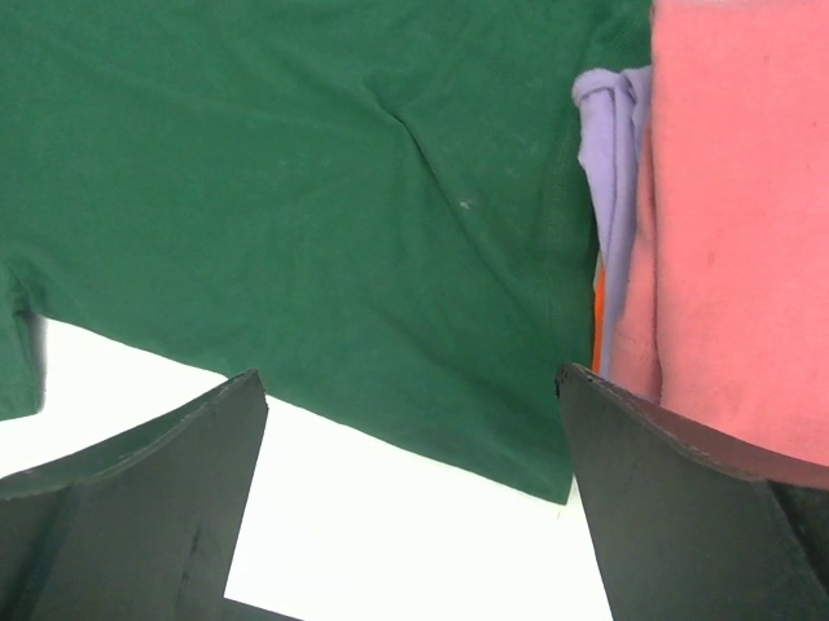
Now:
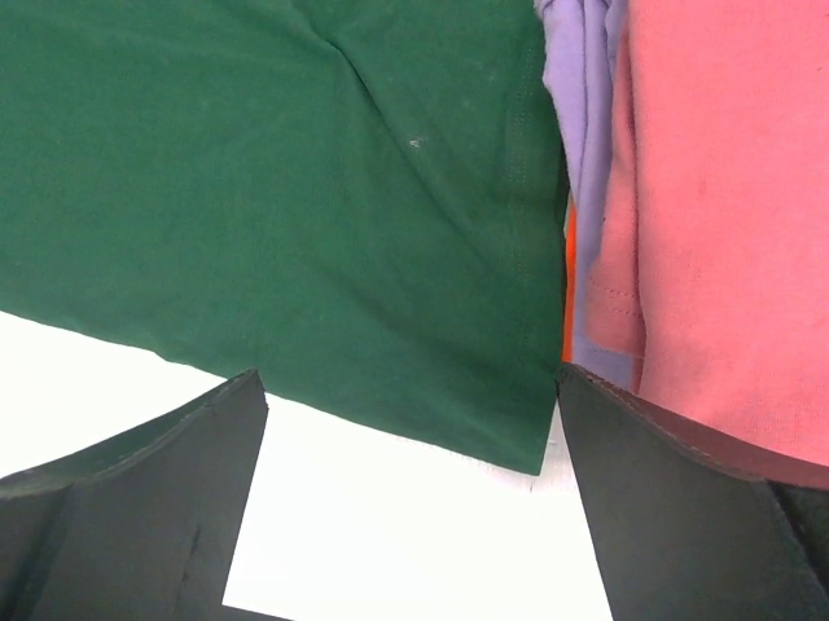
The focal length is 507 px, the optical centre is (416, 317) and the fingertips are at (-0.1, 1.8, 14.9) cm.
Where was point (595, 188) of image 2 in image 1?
[621, 252]
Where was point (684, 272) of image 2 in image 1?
[695, 327]
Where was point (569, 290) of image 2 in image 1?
[597, 339]
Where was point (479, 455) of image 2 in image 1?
[509, 483]
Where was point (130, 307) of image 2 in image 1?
[206, 334]
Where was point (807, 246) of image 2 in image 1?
[801, 310]
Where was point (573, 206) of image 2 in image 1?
[602, 266]
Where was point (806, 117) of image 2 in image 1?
[797, 204]
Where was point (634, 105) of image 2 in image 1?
[655, 188]
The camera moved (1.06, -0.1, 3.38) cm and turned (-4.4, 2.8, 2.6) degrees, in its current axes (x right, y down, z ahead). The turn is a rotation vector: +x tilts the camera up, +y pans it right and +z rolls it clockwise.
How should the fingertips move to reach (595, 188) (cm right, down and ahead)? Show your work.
Same point in image 1: (621, 252)
Lens distortion: small
With the camera's turn undone = (621, 252) rotated by (4.4, -2.8, -2.6) degrees = (591, 205)
Shift in y = 205 − 188 = 17 px
Pixels from centre = 205 − 317 = -112 px
Depth = (focal length × move down − pixels from centre × move ahead) / shift = (507 × (-0.1) − (-112) × 3.38) / 17 = (-50.7 − (-378.56)) / 17 = 327.86 / 17 = 19.3 cm
Right of the camera = (x − centre x) × depth / focal length = (595 − 416) × 19.3 / 507 = 6.8 cm
Down from the camera = (y − centre y) × depth / focal length = (188 − 317) × 19.3 / 507 = -4.9 cm
From the fingertips = (right, down, depth) − fingertips = (6.8, -4.9, 19.3) − (-0.1, 1.8, 14.9) = (6.9, -6.7, 4.4) cm
Is that point where the fingertips would close? no
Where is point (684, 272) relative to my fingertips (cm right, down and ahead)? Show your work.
Same point in image 1: (695, 327)
Lens distortion: small
With the camera's turn undone = (695, 327) rotated by (4.4, -2.8, -2.6) degrees = (663, 276)
Shift in x = 663 − 684 = -21 px
Pixels from centre = 663 − 416 = 247 px
Depth = (focal length × move right − pixels from centre × move ahead) / shift = (507 × 1.06 − 247 × 3.38) / (-21) = (537.42 − 834.86) / (-21) = -297.44 / (-21) = 14.2 cm
Right of the camera = (x − centre x) × depth / focal length = (684 − 416) × 14.2 / 507 = 7.5 cm
Down from the camera = (y − centre y) × depth / focal length = (272 − 317) × 14.2 / 507 = -1.3 cm
From the fingertips = (right, down, depth) − fingertips = (7.5, -1.3, 14.2) − (-0.1, 1.8, 14.9) = (7.6, -3.1, -0.7) cm
Is that point where the fingertips would close? no
